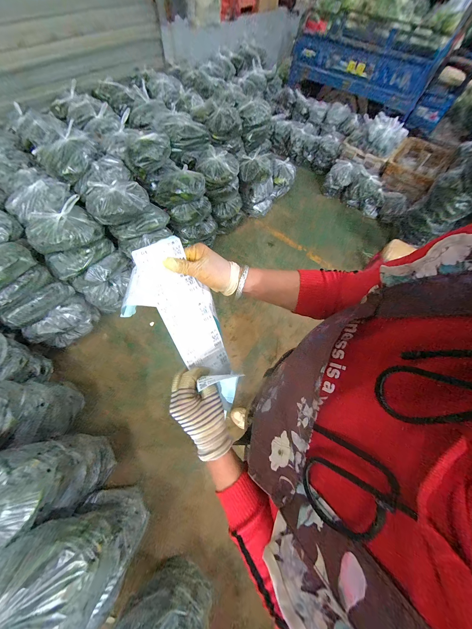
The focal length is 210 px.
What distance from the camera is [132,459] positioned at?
109.5 centimetres

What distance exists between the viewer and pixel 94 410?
117.8 centimetres

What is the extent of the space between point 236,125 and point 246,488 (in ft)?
6.719

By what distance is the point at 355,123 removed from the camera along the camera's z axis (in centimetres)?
182.9

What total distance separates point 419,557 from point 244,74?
285.2 cm

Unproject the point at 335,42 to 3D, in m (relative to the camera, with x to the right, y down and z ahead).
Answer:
(0.811, -2.218, 1.707)

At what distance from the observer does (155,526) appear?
0.992 m

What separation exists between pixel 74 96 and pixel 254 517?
261.8 cm

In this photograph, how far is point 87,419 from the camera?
44.46 inches

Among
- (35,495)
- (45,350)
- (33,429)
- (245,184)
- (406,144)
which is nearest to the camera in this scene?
(35,495)

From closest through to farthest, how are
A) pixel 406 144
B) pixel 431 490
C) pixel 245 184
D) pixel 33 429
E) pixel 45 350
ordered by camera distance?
pixel 431 490
pixel 33 429
pixel 45 350
pixel 245 184
pixel 406 144

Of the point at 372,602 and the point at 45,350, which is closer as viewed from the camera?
the point at 372,602

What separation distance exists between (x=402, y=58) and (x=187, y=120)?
6.037 feet

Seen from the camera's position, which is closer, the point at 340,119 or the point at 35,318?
the point at 35,318

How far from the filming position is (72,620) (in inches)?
23.59

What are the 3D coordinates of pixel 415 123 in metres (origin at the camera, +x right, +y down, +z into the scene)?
(1.567, -1.667, 1.828)

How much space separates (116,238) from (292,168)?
4.959 ft

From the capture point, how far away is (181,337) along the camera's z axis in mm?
326

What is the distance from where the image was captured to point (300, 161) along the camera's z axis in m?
2.116

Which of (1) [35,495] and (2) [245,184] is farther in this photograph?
(2) [245,184]

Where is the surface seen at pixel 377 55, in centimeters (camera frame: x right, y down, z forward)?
(114.1, -208.4, 168.3)

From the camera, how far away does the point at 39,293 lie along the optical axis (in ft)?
3.618

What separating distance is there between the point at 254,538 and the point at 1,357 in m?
1.376
